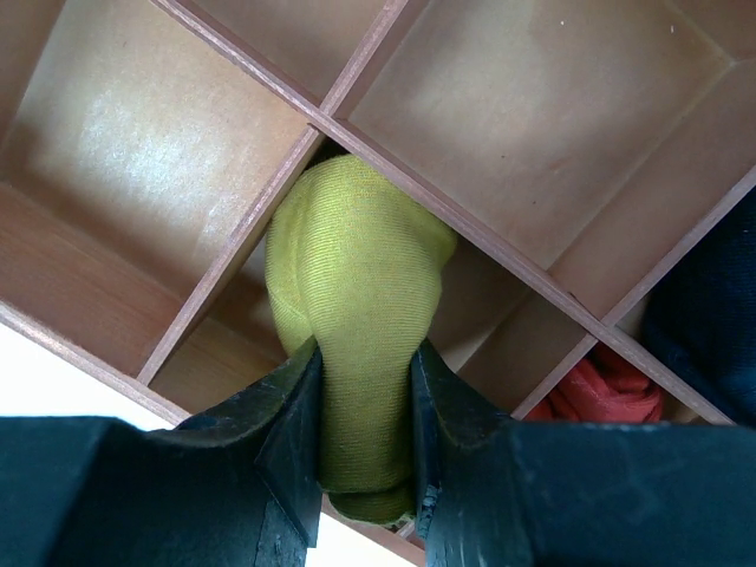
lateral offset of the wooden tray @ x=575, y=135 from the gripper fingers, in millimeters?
right 62 mm
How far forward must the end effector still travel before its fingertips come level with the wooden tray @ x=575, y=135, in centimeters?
approximately 4.2 cm
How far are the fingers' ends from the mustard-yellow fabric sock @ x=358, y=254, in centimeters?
approximately 4.5 cm
